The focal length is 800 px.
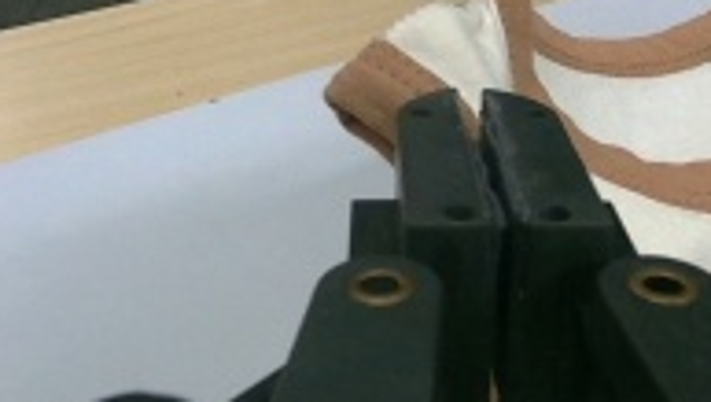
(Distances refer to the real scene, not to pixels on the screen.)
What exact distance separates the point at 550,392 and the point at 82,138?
0.779ft

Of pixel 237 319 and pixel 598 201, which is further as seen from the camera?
pixel 237 319

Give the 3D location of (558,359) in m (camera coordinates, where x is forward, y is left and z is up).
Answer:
(0.082, -0.021, -0.016)

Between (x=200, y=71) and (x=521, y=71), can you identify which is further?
(x=200, y=71)

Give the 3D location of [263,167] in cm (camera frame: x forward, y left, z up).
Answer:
(28.7, 3.2, 1.2)

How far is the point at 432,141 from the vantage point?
96mm

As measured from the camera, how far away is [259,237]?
0.874ft

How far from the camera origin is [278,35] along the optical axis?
0.372 meters

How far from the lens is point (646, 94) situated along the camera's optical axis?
0.170m

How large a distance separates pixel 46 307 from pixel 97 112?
0.108m

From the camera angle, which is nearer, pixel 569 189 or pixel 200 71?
pixel 569 189

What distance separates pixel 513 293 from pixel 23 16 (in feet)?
4.737

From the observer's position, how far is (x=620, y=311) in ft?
0.224

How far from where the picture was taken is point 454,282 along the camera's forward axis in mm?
81

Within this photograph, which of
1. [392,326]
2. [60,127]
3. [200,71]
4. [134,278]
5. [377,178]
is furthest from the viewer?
[200,71]

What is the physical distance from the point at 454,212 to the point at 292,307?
0.565ft

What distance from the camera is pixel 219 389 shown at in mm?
230

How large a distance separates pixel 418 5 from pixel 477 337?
1.125 feet

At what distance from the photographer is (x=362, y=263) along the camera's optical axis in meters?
0.076

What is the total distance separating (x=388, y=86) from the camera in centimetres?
12.8

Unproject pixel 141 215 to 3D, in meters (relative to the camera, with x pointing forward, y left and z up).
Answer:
(0.267, 0.069, -0.004)

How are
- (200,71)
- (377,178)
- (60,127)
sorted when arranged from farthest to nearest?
(200,71)
(60,127)
(377,178)

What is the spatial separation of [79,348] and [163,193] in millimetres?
61
